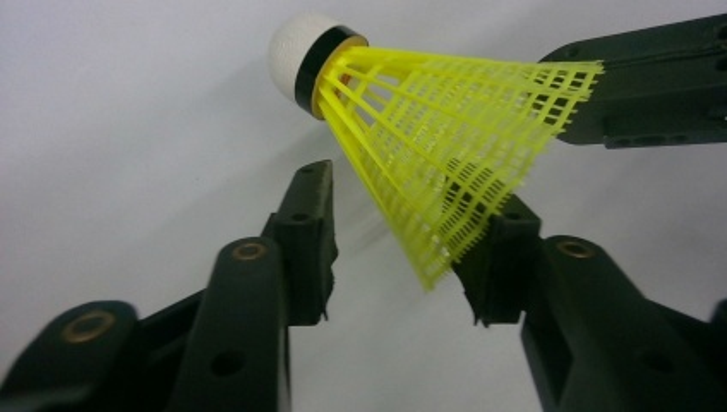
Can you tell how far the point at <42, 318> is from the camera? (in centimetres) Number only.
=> 13.8
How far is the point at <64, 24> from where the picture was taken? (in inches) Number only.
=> 5.9
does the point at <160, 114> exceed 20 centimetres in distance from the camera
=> No
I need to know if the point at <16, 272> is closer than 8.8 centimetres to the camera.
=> No
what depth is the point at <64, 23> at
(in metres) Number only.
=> 0.149
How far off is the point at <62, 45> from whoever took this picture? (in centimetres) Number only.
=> 14.8
